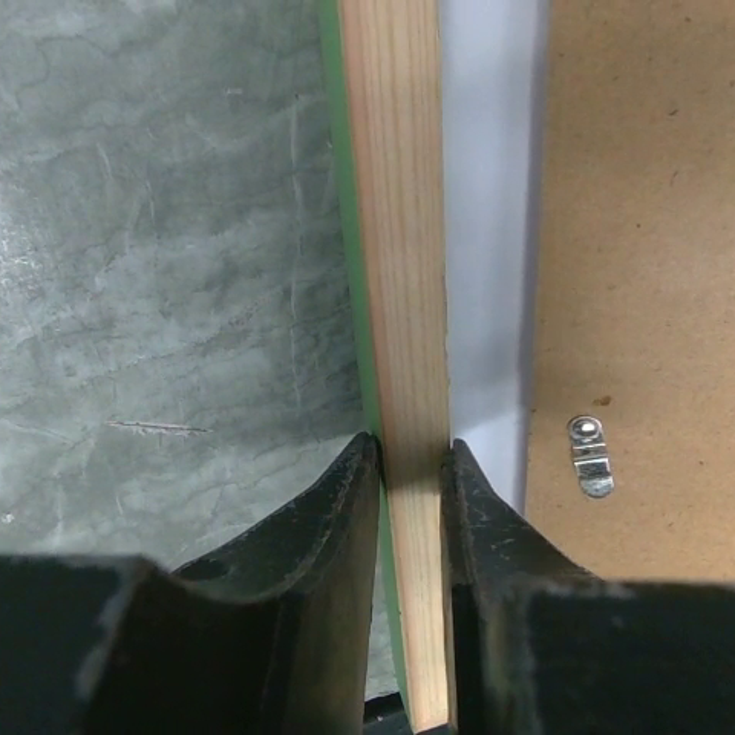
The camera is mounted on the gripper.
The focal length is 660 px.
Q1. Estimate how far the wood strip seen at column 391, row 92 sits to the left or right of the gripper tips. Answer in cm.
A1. Left by 0.2 centimeters

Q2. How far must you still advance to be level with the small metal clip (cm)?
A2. Roughly 2.3 centimeters

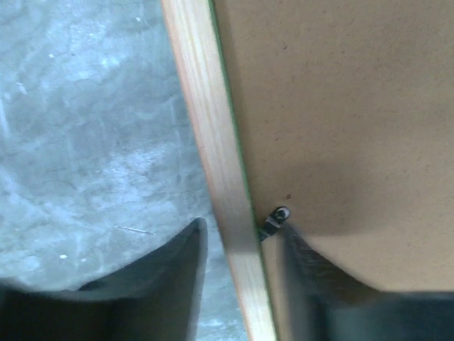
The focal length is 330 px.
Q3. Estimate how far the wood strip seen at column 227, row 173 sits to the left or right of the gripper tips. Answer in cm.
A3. Left by 0.5 centimeters

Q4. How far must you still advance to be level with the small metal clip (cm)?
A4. Roughly 0.6 centimeters

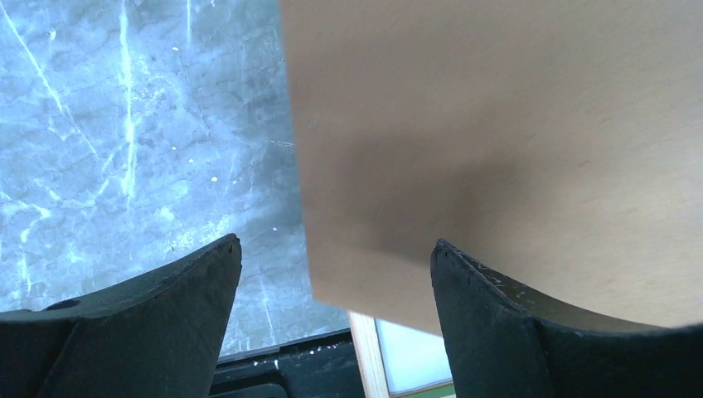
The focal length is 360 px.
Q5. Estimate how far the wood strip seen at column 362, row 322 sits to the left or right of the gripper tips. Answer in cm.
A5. Right by 1.4 centimeters

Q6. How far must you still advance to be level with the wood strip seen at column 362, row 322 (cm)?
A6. Roughly 0.6 centimeters

